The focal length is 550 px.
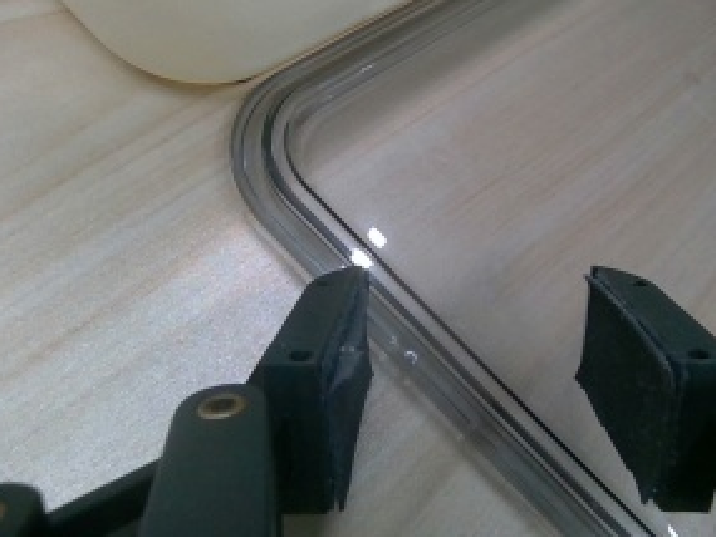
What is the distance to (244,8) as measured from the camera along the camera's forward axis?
0.371 feet

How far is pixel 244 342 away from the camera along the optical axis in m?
0.111

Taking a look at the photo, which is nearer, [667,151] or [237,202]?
[237,202]

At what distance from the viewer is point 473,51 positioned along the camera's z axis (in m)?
0.156

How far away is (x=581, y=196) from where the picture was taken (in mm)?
140

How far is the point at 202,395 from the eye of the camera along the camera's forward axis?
7.0 centimetres

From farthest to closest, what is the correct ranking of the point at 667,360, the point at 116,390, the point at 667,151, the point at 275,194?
the point at 667,151
the point at 275,194
the point at 116,390
the point at 667,360

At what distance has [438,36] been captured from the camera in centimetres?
15.6

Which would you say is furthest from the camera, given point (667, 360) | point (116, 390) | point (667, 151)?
point (667, 151)

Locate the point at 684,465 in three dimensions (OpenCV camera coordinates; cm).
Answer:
(4.3, 2.6, 6.6)

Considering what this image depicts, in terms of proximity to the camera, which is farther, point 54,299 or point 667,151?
point 667,151

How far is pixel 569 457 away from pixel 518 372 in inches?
0.80

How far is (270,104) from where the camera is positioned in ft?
0.443

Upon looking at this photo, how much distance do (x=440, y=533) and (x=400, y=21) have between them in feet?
0.431

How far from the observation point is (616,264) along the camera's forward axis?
0.132 meters

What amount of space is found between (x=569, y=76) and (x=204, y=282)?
0.121 meters

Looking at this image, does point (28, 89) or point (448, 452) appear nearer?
point (448, 452)

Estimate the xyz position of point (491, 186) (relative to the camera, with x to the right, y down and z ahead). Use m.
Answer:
(0.034, -0.021, 0.136)

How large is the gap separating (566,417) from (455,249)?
4.5 cm

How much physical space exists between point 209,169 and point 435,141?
0.055 metres

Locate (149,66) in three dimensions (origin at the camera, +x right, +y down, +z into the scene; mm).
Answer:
(-45, -44, 127)

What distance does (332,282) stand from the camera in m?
0.091

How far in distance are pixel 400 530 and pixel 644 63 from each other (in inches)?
6.27
